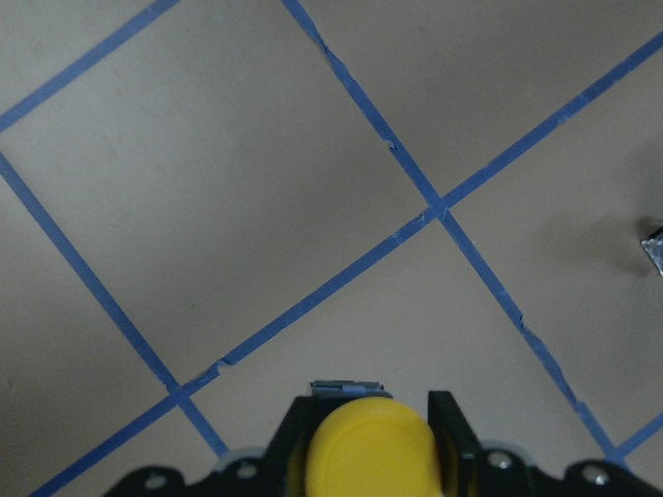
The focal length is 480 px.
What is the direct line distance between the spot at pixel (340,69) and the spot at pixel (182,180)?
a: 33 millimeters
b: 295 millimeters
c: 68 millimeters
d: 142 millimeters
d: 142 millimeters
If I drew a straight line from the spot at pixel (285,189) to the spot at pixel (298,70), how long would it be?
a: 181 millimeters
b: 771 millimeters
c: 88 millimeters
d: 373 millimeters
c: 88 millimeters
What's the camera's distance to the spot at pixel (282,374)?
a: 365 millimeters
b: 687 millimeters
a: 365 millimeters
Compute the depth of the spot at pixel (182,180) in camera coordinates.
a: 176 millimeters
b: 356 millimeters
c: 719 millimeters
b: 356 millimeters
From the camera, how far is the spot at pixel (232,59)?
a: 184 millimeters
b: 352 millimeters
b: 352 millimeters
